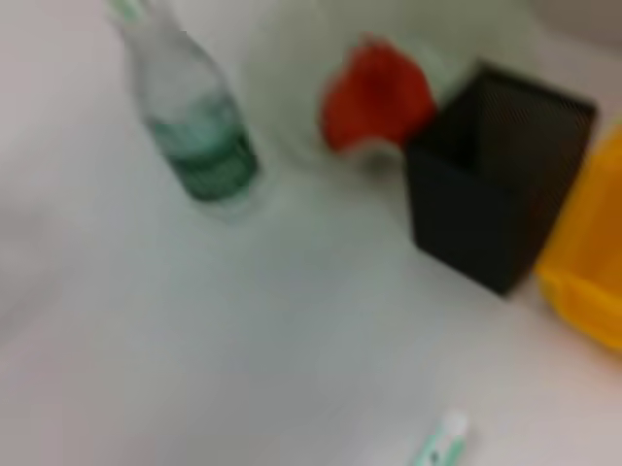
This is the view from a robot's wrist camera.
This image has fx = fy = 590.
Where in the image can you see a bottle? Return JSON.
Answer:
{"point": [194, 126]}
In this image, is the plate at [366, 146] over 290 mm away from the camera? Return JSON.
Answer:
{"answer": null}
